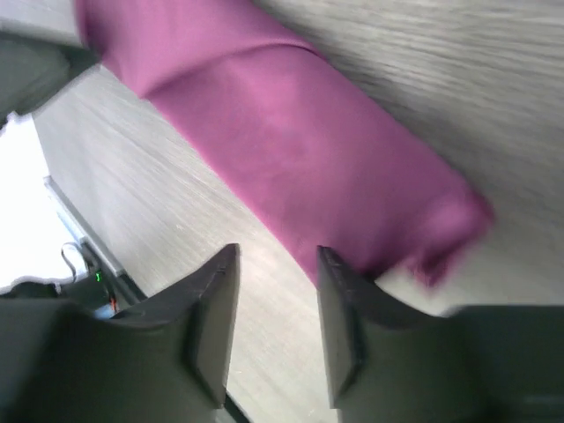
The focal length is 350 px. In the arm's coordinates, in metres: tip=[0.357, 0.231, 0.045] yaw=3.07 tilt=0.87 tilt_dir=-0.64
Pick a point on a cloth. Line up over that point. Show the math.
Cloth: pixel (331, 174)
Going straight down, the gripper lands at: (306, 237)
Offset right in the picture ~ 0.013 m
Offset up in the picture ~ 0.035 m
Picture right, in the arm's axes = (cos(yaw), sin(yaw)) = (cos(3.07), sin(3.07)) = (-0.997, 0.072)
Picture up, in the arm's axes = (-sin(yaw), cos(yaw)) = (-0.072, -0.997)
Move = offset right * picture right + offset up * picture up = 0.013 * (-0.997, 0.072) + 0.035 * (-0.072, -0.997) = (-0.015, -0.034) m
New position = tip + move = (0.357, 0.231) + (-0.015, -0.034) = (0.342, 0.197) m
Length of the move = sqrt((-0.015)**2 + (-0.034)**2) = 0.037 m
Lined up before moving (within 0.02 m)? 0.037 >= 0.02, so no
